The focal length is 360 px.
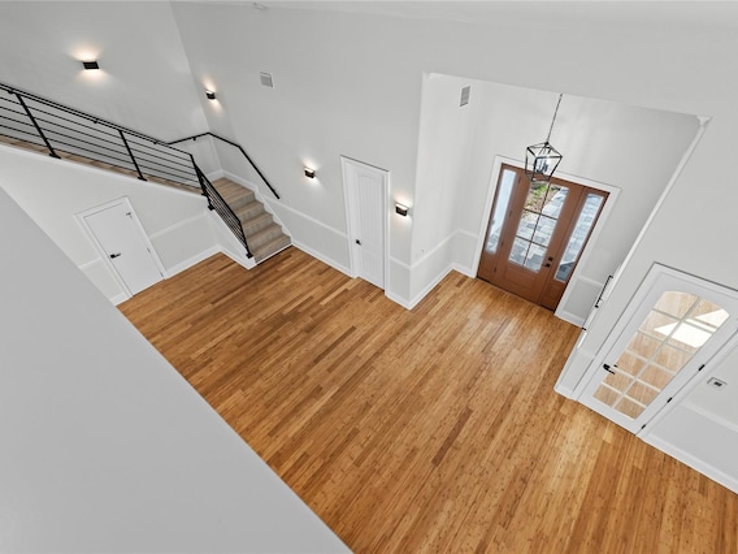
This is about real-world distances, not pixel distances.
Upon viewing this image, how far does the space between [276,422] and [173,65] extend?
5885mm

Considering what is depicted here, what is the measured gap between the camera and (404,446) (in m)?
3.96

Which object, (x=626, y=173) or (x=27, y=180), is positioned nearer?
(x=626, y=173)

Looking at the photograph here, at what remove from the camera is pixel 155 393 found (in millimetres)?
688

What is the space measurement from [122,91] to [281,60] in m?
3.06

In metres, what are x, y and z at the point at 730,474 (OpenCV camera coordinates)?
(3.62, 1.97, 3.40)

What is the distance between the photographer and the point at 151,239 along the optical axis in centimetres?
602

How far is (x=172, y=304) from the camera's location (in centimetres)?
589

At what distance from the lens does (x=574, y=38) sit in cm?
247

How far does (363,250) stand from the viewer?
5873 millimetres

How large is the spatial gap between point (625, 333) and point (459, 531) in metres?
2.48

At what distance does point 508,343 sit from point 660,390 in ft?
5.94

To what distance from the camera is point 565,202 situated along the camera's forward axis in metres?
4.61

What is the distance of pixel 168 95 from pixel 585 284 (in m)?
7.28

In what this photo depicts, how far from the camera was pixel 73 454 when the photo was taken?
533mm

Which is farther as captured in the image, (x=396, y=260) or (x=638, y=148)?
(x=396, y=260)

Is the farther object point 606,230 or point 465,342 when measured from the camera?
point 465,342

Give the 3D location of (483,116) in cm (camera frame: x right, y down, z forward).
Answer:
(154, -213, 467)

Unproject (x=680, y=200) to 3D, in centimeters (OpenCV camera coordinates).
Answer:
(231, -56, 254)

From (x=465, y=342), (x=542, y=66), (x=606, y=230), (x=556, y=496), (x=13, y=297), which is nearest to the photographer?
(x=13, y=297)

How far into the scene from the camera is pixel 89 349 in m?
0.81

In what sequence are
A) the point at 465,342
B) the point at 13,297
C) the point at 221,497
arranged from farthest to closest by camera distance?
the point at 465,342, the point at 13,297, the point at 221,497

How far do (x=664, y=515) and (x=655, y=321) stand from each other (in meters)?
2.78
